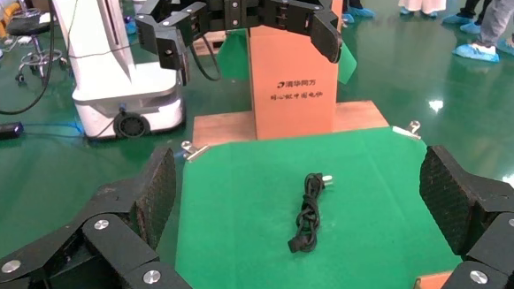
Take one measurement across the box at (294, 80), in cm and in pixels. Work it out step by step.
True size: about 38.3 cm
Endpoints: (252, 83), (336, 78)
Size in the image = sqrt((336 - 252)^2 + (83 - 78)^2) = 84 px
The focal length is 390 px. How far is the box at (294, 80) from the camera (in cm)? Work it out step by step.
Depth = focal length * true size / size in the image = 390 * 38.3 / 84 = 177.8 cm
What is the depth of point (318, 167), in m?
0.900
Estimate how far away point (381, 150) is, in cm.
94.2
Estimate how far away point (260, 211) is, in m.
0.786
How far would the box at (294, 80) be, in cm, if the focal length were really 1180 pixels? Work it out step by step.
Depth = focal length * true size / size in the image = 1180 * 38.3 / 84 = 538.0 cm
